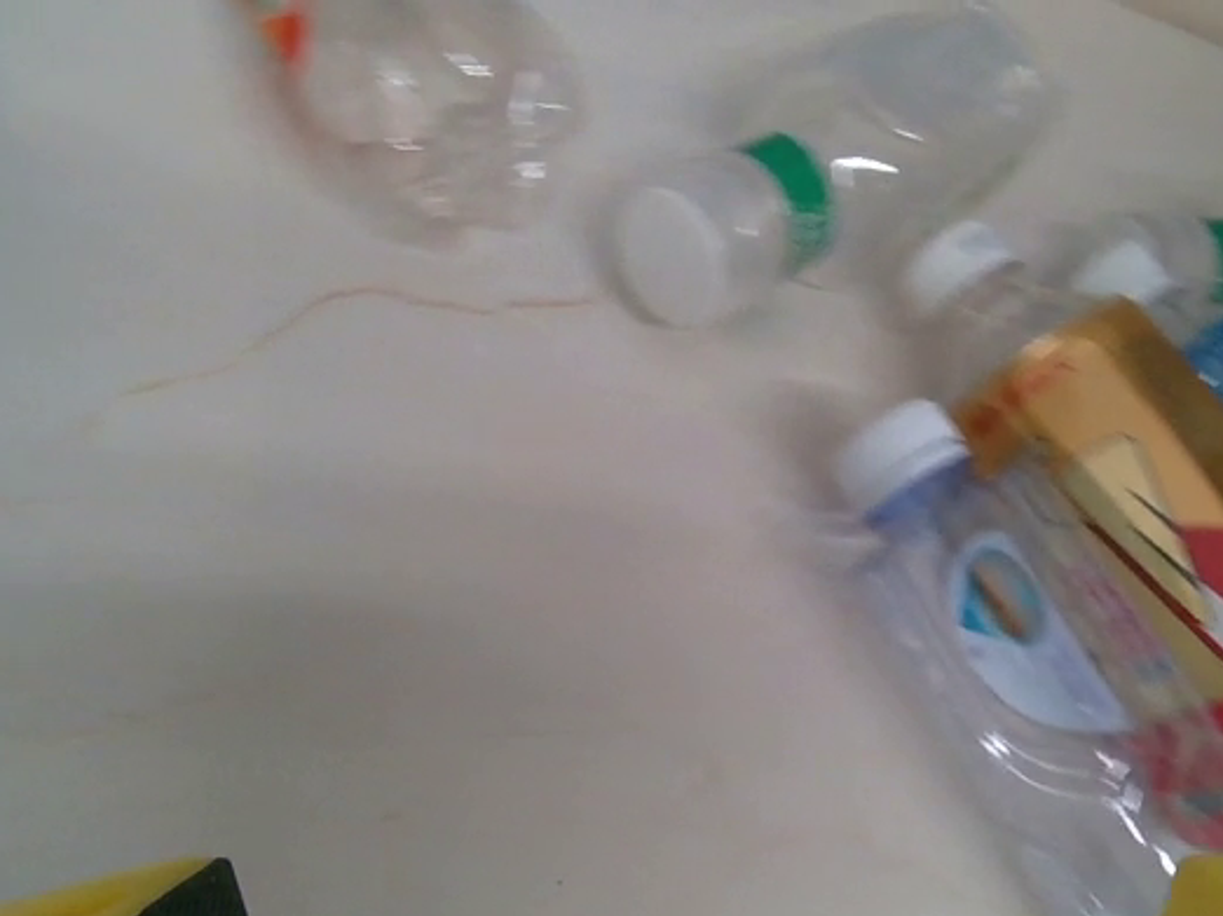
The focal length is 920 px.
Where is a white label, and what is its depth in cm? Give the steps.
Position in the image: (1020, 645)
Endpoints: (958, 553), (1078, 732)
Span in the image = sqrt((1078 - 958)^2 + (732 - 553)^2) = 216 px
True span: about 5.9 cm
Depth = focal length * true span / span in the image = 920 * 5.9 / 216 = 25.1 cm
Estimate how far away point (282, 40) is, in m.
0.214
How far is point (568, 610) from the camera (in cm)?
21.3
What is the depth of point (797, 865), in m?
0.207
